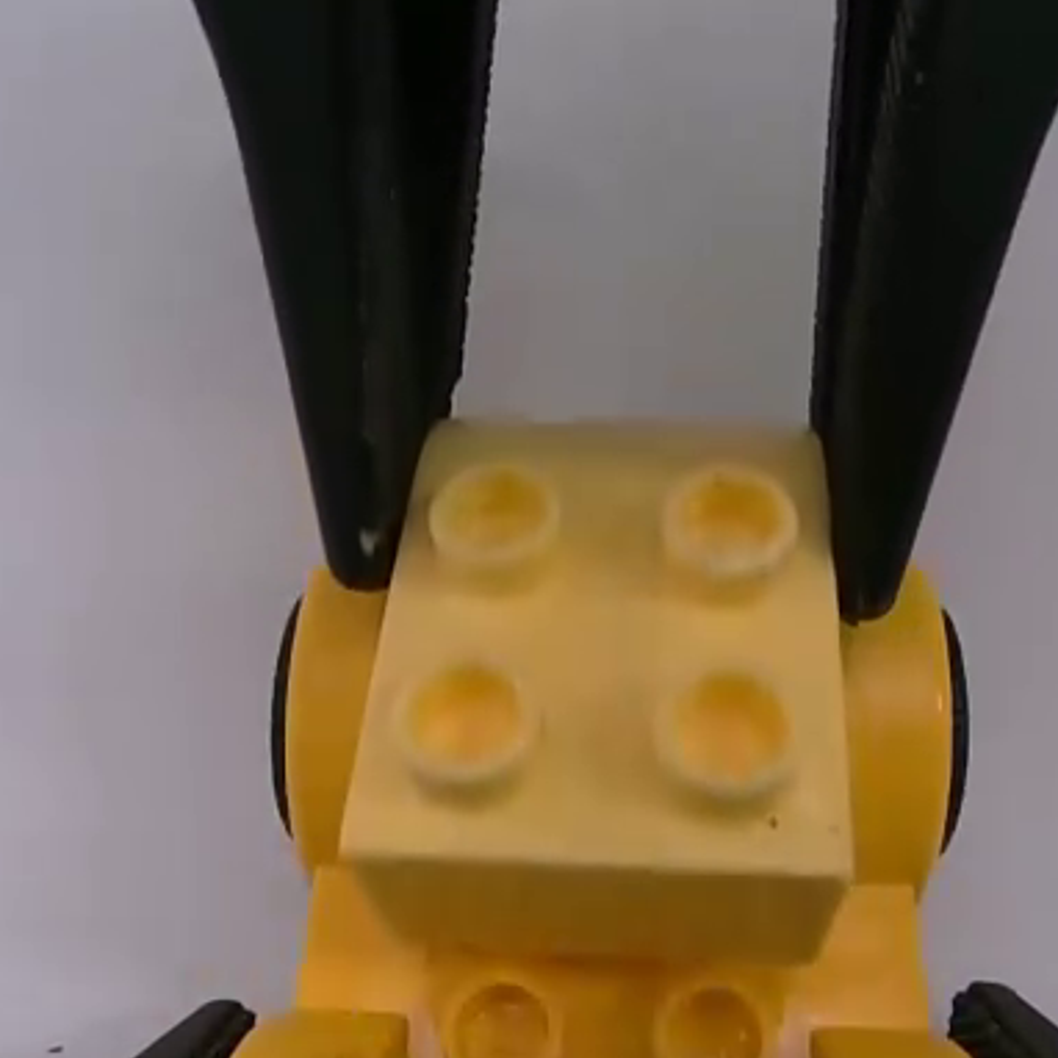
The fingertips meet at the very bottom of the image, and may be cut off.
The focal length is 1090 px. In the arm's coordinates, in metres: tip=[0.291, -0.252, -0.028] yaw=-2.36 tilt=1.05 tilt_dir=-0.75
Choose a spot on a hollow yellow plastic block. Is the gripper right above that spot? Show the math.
Hollow yellow plastic block: at (588, 854)
Going straight down, the gripper lands at: (602, 1056)
Error right in the image ~ 0.001 m
Error up in the image ~ 0.005 m
Image right, in the arm's axes = (cos(yaw), sin(yaw)) = (cos(-2.36), sin(-2.36)) = (-0.710, -0.704)
Image up, in the arm's axes = (-sin(yaw), cos(yaw)) = (0.704, -0.710)
Move = error right * image right + error up * image up = 0.001 * (-0.710, -0.704) + 0.005 * (0.704, -0.710) = (0.003, -0.004) m
Goal = tip + move = (0.291, -0.252) + (0.003, -0.004) = (0.294, -0.256) m
Distance to move = sqrt(0.003**2 + (-0.004)**2) = 0.005 m
Lined up (within 0.02 m)? 0.005 < 0.02, so yes
